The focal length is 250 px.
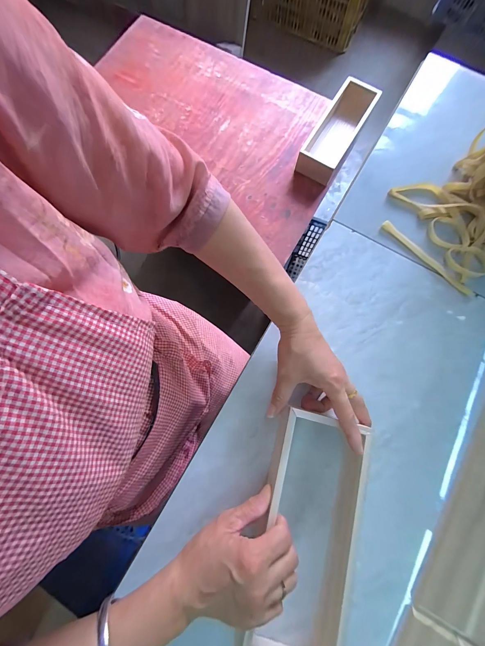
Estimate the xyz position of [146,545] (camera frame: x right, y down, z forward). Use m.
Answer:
(-0.123, 0.285, 0.327)

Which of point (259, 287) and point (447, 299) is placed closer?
point (259, 287)

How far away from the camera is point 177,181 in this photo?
0.835 ft

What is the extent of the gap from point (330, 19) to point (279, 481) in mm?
2067

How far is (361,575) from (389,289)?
0.386 m

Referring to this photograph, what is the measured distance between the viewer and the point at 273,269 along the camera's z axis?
300 mm

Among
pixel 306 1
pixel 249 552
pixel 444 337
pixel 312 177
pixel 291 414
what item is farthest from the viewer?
pixel 306 1

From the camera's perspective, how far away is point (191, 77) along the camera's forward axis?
773 millimetres

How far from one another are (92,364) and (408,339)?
0.405 metres

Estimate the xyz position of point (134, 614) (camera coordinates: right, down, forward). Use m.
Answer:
(-0.098, 0.267, 0.233)

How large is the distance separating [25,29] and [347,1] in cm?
186.6

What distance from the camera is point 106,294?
19.4 centimetres

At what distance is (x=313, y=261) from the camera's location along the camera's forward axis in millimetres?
405

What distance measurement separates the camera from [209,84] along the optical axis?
77.9 centimetres

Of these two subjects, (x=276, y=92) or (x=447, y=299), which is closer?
(x=447, y=299)

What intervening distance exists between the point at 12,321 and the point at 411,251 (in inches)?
19.22

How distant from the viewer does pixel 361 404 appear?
31.6cm

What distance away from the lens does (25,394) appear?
14.0 centimetres

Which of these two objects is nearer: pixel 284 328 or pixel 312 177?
pixel 284 328

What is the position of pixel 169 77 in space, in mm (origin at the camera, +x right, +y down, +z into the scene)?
(-221, -746, 773)

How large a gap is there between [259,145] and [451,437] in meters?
0.800

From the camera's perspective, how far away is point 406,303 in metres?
0.391

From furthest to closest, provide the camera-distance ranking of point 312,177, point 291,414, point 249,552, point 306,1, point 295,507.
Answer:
point 306,1, point 312,177, point 295,507, point 291,414, point 249,552
